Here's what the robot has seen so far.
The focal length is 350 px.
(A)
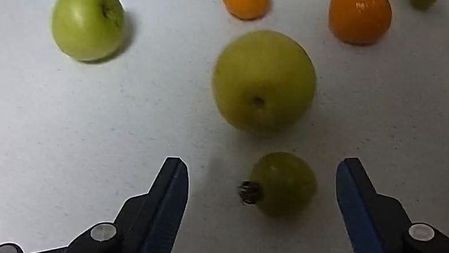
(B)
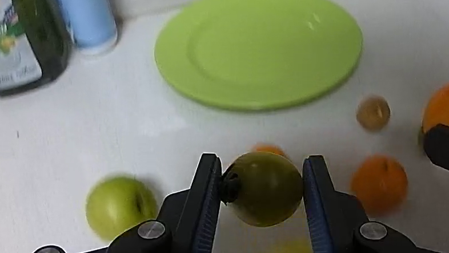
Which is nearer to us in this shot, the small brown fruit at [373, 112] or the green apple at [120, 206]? the green apple
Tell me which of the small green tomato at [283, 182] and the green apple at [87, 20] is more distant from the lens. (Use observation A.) the green apple
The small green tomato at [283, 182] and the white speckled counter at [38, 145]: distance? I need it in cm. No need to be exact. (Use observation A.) approximately 14 cm
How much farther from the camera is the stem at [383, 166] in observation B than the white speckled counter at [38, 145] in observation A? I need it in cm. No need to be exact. 5 cm
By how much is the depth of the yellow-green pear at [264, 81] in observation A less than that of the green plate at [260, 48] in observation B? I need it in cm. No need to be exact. 23 cm
